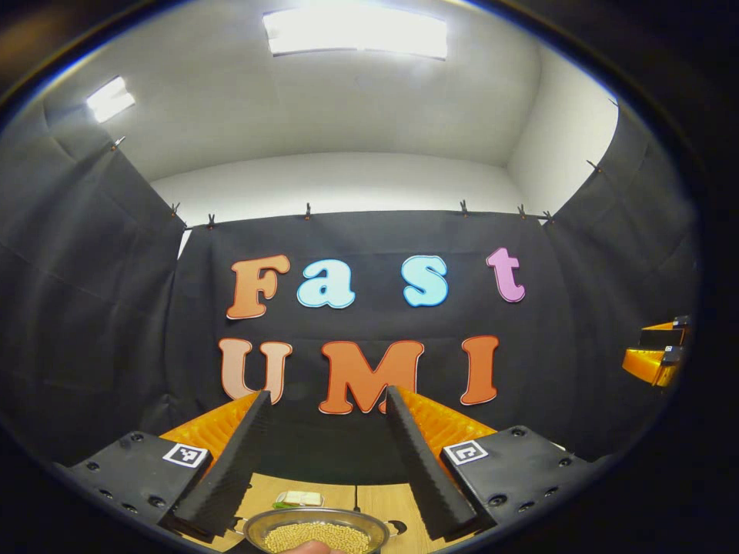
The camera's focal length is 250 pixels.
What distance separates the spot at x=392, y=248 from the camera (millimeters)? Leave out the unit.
1039
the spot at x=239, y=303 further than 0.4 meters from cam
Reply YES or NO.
YES
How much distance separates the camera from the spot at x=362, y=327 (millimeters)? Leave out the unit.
863
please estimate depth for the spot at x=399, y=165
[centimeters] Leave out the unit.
250.6
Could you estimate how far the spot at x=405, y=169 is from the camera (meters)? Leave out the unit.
2.488
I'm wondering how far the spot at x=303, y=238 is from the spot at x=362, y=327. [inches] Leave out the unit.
21.5
